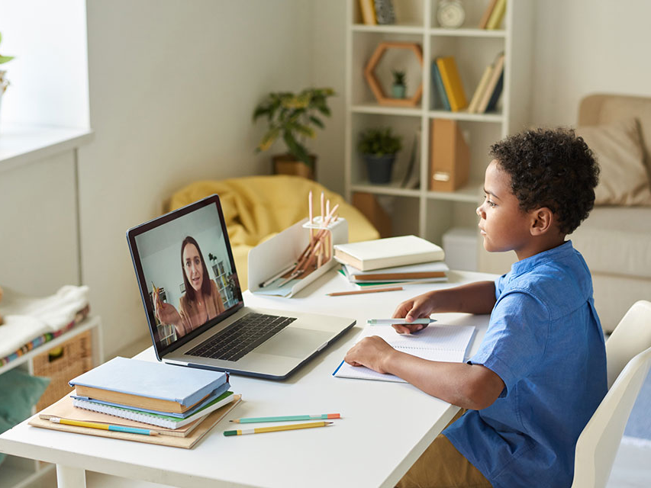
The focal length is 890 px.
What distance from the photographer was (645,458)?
2.65 m

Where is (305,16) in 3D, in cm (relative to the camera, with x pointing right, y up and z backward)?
(-10, 119, -465)

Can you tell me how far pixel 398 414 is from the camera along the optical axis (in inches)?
55.7

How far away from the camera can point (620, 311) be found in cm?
352

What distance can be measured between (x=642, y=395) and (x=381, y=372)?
185 cm

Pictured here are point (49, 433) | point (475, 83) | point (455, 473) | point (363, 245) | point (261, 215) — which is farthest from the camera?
point (475, 83)

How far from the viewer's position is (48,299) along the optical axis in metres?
2.59

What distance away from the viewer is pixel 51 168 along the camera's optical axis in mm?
3055

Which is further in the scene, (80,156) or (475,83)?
(475,83)

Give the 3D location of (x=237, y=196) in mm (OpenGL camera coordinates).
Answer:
(-373, 203, -3786)

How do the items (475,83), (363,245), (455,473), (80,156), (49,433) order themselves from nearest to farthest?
(49,433) → (455,473) → (363,245) → (80,156) → (475,83)

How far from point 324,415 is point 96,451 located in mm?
351

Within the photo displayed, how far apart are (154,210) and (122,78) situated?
562mm

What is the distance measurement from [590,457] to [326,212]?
3.46ft

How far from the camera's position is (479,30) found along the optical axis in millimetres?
3986

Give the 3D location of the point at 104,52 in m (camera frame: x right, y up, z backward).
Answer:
(-0.80, 0.69, -3.21)

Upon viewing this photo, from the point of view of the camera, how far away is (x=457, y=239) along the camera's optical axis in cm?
429

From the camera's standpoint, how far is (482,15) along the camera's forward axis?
435 centimetres

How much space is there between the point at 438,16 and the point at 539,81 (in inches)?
25.6

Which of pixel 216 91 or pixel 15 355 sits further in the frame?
pixel 216 91

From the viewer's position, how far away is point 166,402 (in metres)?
1.34

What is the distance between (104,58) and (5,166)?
645mm

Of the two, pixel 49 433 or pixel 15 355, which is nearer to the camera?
pixel 49 433
